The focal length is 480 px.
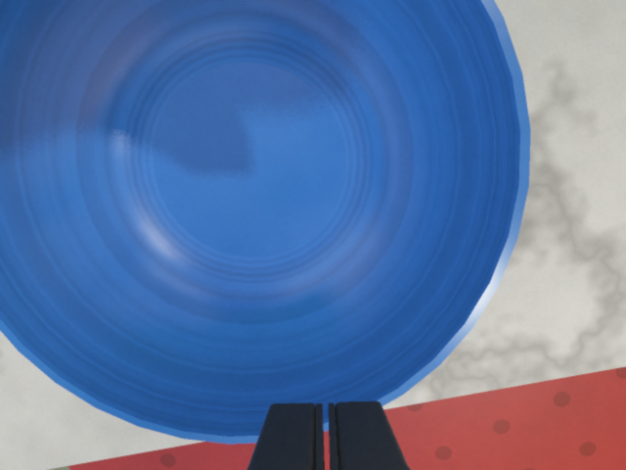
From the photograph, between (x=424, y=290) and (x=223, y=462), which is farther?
(x=223, y=462)

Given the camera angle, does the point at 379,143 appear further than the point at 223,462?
No

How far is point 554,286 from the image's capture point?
0.688 feet

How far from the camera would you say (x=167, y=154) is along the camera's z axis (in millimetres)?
199

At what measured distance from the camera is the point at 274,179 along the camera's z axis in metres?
0.199

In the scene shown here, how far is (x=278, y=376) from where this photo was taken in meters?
0.187

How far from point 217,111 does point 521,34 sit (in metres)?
0.123

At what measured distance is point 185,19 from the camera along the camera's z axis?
17.9 centimetres

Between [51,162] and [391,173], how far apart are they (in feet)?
0.427

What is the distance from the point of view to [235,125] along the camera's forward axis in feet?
0.639

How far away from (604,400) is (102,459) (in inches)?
9.58

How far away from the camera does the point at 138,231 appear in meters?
0.202

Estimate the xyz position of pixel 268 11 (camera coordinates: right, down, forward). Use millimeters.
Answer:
(-16, -83, 178)

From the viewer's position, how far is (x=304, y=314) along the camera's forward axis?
199mm

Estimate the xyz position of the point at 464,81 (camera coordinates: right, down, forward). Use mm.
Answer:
(49, -49, 155)

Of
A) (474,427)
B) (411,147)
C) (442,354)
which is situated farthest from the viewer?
(474,427)

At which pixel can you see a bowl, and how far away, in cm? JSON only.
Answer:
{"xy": [252, 199], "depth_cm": 20.2}

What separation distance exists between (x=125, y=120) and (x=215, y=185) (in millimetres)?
44
